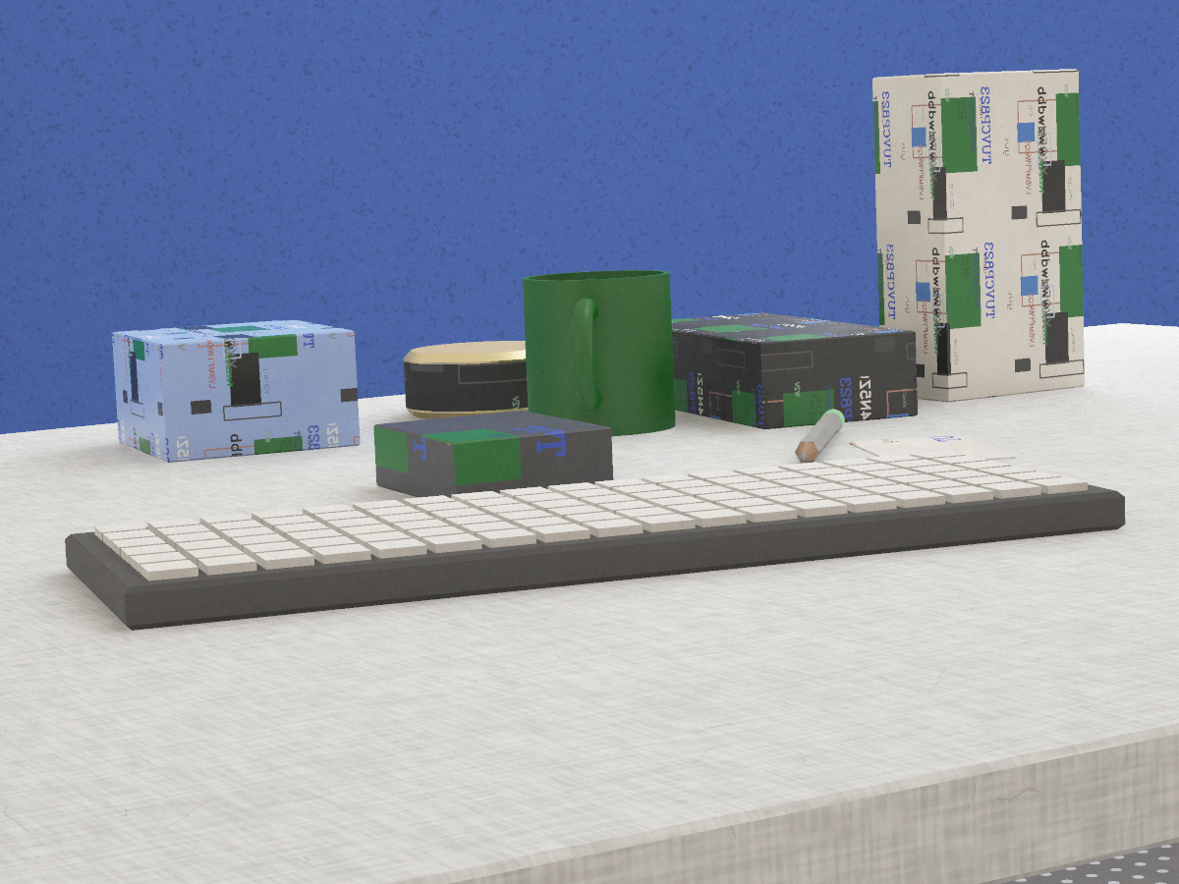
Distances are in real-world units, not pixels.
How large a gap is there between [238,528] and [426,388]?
47.5 centimetres

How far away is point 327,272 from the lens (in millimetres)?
4862

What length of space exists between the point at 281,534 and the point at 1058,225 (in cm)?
62.5

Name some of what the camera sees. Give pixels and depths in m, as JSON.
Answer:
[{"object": "can", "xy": [466, 379], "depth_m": 1.385}, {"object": "keyboard", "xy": [571, 535], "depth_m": 0.886}]

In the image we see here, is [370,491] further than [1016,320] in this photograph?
No

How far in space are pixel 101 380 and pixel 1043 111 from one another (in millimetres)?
3612

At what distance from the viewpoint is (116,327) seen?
481.8 cm

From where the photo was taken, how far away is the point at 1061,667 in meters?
0.720

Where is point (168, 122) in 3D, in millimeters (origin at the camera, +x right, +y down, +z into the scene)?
(-764, -580, 4790)

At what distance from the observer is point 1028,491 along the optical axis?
37.09 inches

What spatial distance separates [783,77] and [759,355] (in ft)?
12.207

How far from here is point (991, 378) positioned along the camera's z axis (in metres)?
1.392

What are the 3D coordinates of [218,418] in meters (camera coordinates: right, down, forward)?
(-0.178, -0.011, 1.269)

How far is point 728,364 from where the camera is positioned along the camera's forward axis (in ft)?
4.349

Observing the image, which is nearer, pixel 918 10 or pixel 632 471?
pixel 632 471

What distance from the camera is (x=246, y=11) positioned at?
4.788m

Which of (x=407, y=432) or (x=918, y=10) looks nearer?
(x=407, y=432)

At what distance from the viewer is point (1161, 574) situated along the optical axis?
33.65 inches
